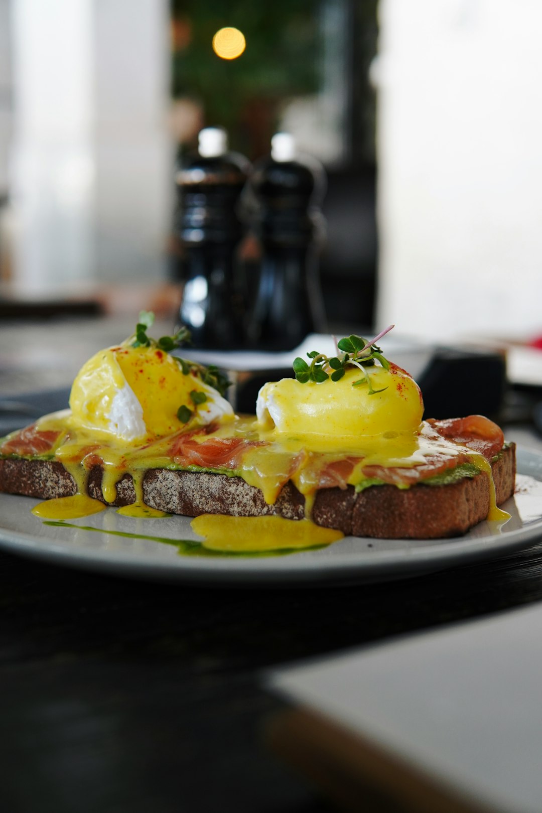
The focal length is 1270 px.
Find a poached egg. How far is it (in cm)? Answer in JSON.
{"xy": [341, 408], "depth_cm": 46.7}
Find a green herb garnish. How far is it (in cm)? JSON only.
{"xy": [343, 361], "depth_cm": 47.6}
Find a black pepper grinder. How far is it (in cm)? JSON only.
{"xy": [211, 241], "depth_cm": 80.8}
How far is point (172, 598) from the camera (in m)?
0.409
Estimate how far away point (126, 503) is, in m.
0.479
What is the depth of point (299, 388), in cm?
47.5
